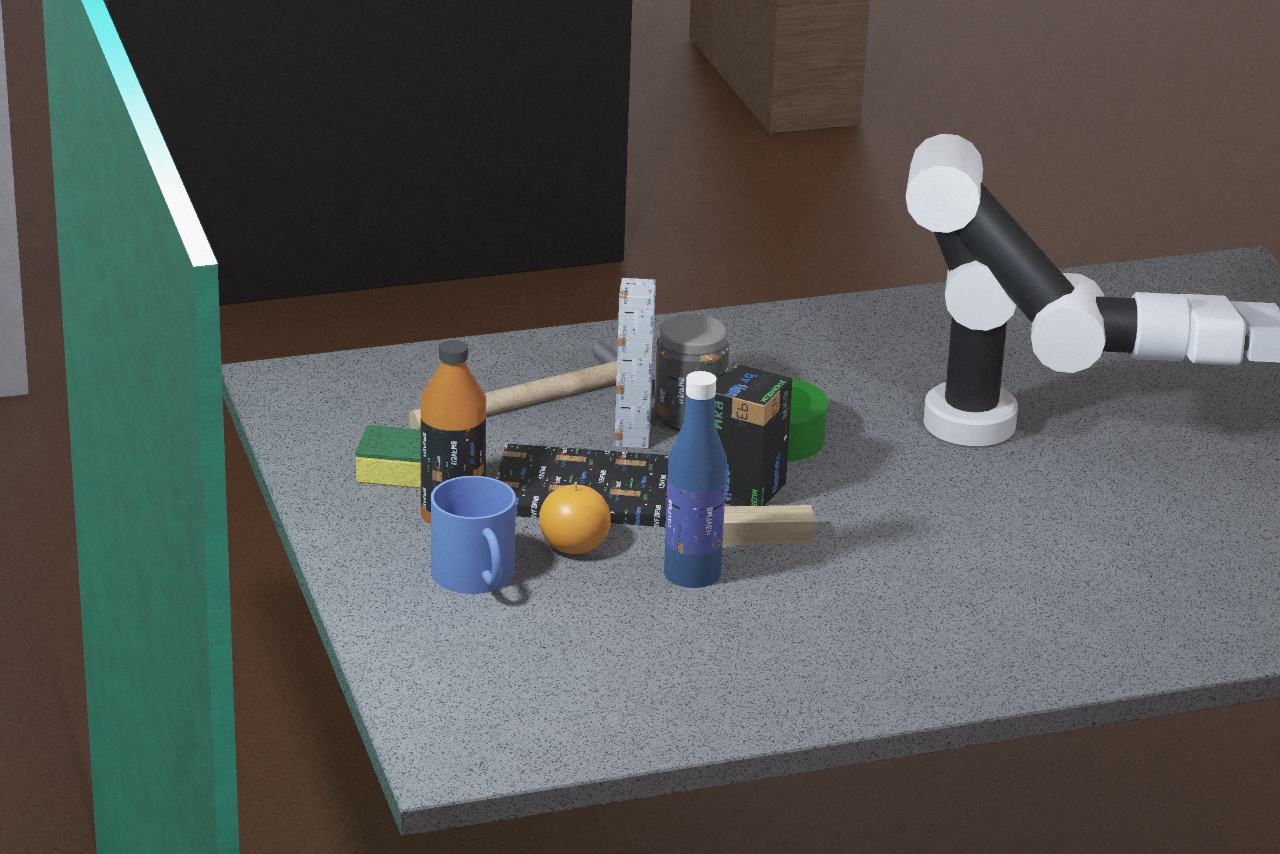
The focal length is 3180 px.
Q: I'd like the distance from the camera to the sponge at <389, 456>. Answer in m. Roughly is fine. Return JSON.
A: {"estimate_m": 3.4}
Q: Pick the nearer of the jar at <683, 357> and pixel <214, 616>. Return JSON.
A: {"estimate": "pixel <214, 616>"}
Q: What's the z-distance of the mug at <473, 534> from the camera (m)? Roughly is fine. Return JSON.
A: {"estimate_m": 3.2}
